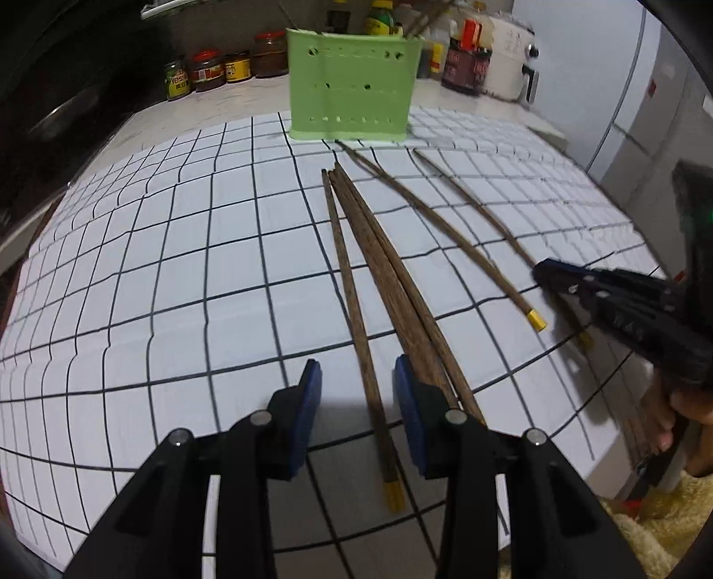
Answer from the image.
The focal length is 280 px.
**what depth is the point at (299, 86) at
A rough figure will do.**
23 cm

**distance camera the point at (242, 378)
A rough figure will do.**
12 cm

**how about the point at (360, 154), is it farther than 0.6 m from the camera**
No

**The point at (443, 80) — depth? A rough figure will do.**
55 cm

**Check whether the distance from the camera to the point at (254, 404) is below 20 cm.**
Yes

